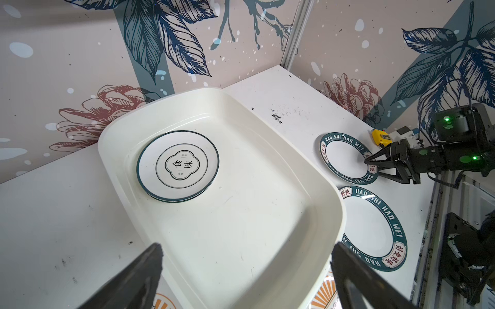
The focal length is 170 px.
**Question:** What left-right shift would put the TCP in line with the plate at [178, 161], in millimetres?
**Answer:** That's 162 mm to the left.

**Question:** How far should I advance the hand so its fingertips are level with the plate at [178, 161], in millimetres?
**Answer:** 296 mm in the pointing direction.

